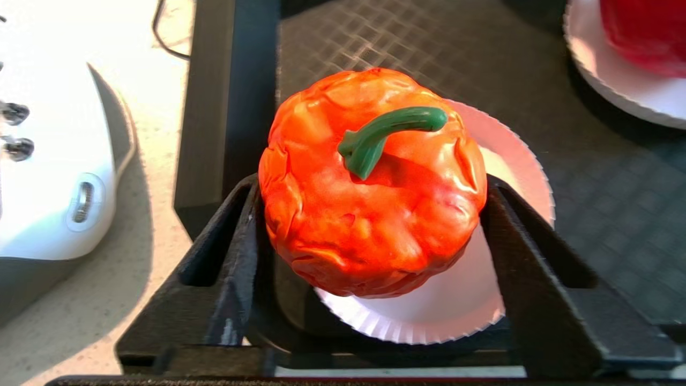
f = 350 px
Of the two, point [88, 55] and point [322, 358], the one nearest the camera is point [322, 358].
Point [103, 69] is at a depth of 0.249 m.
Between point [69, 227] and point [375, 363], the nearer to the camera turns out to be point [375, 363].
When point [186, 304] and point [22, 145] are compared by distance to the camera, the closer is point [186, 304].
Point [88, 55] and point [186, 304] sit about 0.276 m from each other.
